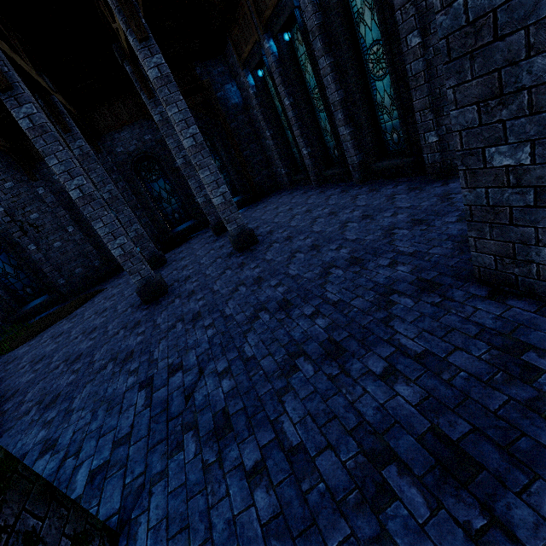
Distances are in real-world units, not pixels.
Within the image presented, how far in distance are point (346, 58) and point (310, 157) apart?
13.9ft

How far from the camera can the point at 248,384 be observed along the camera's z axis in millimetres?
3342

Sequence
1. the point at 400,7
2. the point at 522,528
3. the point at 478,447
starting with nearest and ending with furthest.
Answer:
the point at 522,528 < the point at 478,447 < the point at 400,7

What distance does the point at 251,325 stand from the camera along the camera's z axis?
4484 mm

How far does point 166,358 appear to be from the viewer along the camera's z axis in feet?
15.4

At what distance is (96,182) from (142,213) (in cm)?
403

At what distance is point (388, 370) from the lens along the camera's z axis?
2.69 m

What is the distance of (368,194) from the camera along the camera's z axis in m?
7.94

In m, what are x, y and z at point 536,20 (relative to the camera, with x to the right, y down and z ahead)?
(1.70, -1.63, 1.76)

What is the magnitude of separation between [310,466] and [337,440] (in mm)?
297

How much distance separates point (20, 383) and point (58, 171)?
518cm

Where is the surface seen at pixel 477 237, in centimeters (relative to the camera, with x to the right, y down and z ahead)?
(218, -38, 292)

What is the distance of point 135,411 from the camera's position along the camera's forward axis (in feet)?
12.7

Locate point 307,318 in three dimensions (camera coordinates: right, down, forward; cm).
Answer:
(51, 67, 399)

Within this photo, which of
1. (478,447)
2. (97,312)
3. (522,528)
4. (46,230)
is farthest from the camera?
(46,230)

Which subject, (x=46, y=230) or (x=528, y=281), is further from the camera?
(x=46, y=230)

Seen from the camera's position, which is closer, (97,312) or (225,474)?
(225,474)

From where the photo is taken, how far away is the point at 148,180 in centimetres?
1413

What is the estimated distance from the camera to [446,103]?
5.68 m

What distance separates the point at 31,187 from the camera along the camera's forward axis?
483 inches

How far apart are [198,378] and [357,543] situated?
106 inches

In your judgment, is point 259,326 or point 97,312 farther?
point 97,312

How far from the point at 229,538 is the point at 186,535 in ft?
1.36
